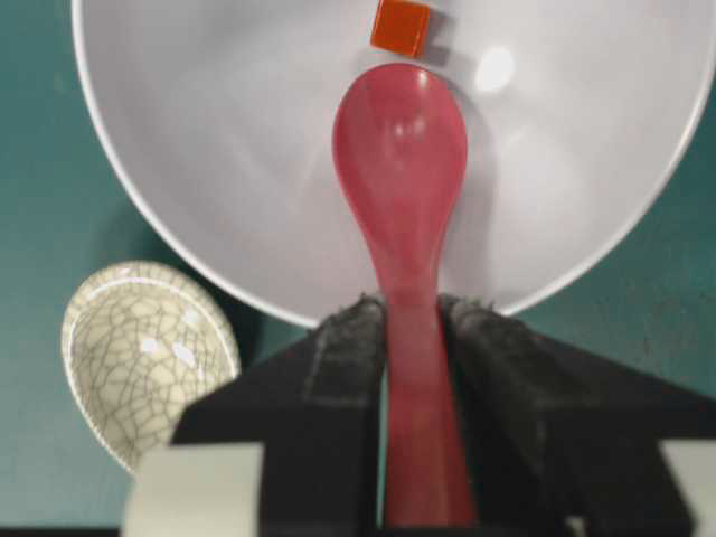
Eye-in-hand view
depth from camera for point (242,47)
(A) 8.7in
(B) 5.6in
(A) 8.7in
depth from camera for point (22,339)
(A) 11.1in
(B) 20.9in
(A) 11.1in
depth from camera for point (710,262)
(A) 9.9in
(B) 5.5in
(A) 9.9in
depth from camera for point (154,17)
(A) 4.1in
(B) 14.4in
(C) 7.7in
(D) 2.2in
(C) 7.7in
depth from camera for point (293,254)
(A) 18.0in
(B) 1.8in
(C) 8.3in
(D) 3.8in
(C) 8.3in
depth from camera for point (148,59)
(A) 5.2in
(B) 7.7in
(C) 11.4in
(B) 7.7in
